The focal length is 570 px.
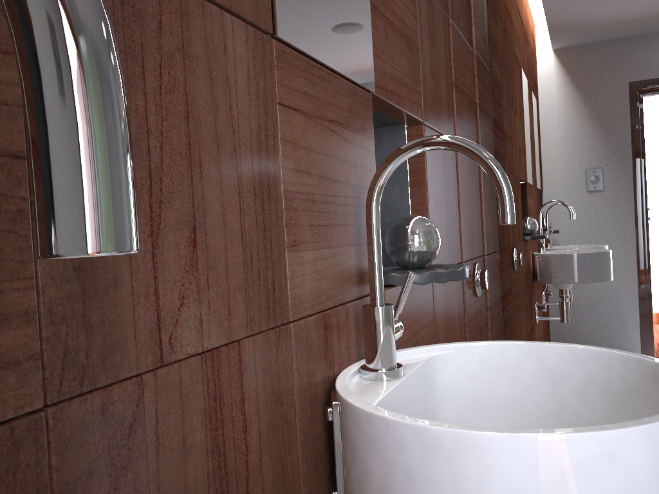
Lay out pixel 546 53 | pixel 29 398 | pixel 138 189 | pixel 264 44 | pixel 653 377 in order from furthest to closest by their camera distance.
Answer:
pixel 546 53 > pixel 653 377 > pixel 264 44 > pixel 138 189 > pixel 29 398

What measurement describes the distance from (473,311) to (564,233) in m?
0.60

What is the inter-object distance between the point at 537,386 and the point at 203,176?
0.62m

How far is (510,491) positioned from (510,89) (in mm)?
1766

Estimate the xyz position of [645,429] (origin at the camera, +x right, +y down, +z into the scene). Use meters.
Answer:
(0.28, 0.16, 0.50)

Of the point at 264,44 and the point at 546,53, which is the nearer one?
the point at 264,44

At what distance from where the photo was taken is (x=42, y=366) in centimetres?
35

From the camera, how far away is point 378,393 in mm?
682

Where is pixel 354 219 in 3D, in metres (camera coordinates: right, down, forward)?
(0.04, -0.04, 0.83)

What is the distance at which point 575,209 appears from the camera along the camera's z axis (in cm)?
194

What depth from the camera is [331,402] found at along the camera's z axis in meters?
0.66

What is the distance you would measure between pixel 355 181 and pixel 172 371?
1.50 ft

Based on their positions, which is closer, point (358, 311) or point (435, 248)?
point (358, 311)

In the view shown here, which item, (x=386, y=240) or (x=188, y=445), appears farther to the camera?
(x=386, y=240)

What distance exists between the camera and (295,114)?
0.67 m

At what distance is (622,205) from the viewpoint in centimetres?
188

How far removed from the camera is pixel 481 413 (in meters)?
0.89

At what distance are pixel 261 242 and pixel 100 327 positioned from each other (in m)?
0.22

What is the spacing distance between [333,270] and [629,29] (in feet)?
5.38

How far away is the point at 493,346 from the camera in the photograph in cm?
88

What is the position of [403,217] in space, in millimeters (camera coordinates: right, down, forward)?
(135, -55, 1043)

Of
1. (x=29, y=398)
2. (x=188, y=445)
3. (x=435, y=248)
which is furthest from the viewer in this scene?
(x=435, y=248)

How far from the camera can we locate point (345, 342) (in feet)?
2.55
